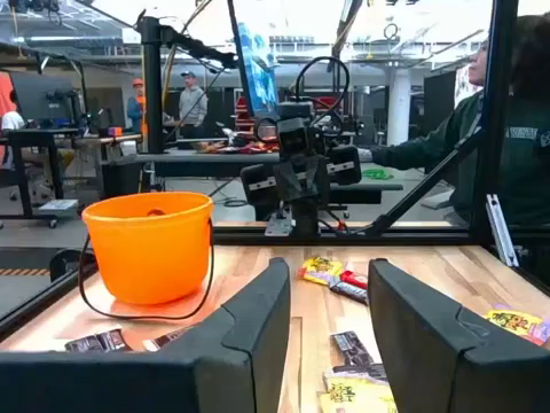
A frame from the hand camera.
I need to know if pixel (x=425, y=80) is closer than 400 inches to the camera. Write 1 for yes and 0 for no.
1
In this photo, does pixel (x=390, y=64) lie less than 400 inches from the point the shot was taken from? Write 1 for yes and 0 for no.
1
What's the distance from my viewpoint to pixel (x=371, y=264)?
4.0 inches.
